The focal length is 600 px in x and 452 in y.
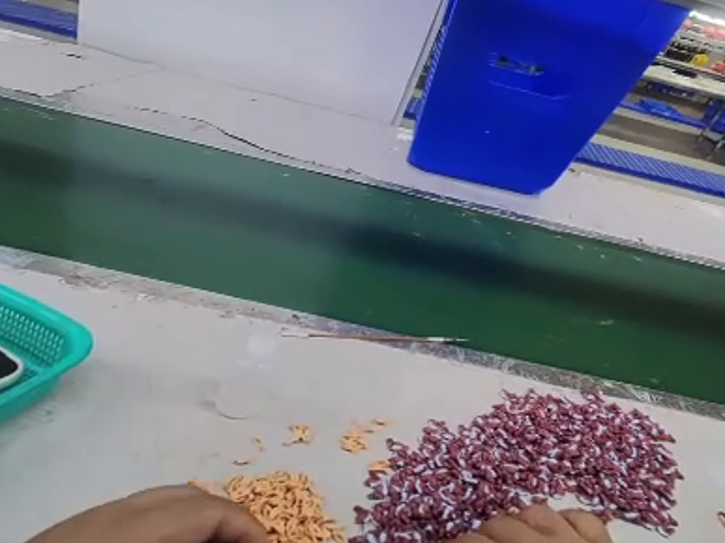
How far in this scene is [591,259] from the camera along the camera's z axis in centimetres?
85.1

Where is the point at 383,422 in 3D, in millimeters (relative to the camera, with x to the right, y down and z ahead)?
(20, 150, 486)

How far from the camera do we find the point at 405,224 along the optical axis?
824mm

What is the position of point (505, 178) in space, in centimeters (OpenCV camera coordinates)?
(25.0, -21.5, 99.2)

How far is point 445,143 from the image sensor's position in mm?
960

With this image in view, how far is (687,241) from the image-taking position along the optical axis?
1.004 meters

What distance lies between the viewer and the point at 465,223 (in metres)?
0.858

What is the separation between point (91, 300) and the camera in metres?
0.536

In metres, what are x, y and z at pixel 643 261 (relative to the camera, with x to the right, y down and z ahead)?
(0.441, -0.022, 0.894)

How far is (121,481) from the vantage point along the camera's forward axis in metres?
0.406

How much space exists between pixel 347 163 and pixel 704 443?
0.675m

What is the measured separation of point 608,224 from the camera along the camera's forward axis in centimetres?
98.0

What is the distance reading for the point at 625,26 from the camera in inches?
29.79
